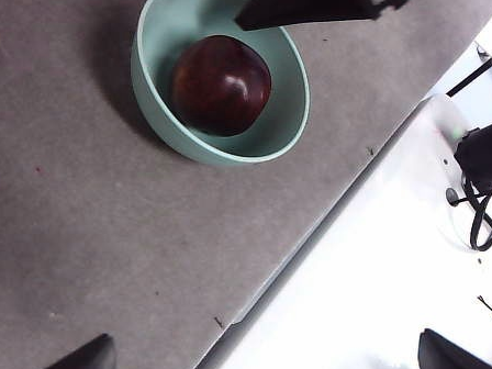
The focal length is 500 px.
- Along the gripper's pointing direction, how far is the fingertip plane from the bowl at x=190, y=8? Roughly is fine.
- The bowl at x=190, y=8 is 25cm ahead.
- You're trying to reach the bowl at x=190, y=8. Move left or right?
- My answer: left.
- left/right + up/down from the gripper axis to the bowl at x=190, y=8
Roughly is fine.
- Go 5cm left and 9cm up.
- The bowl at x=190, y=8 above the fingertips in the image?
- Yes.
